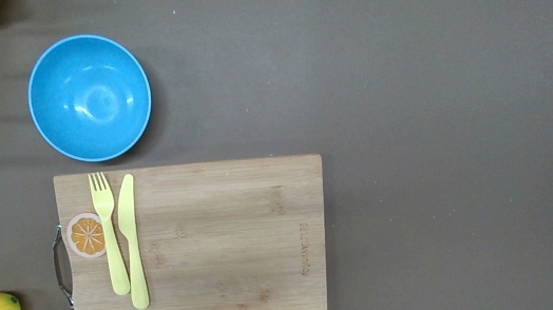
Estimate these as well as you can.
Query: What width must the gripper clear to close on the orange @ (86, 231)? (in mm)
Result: Approx. 47 millimetres.
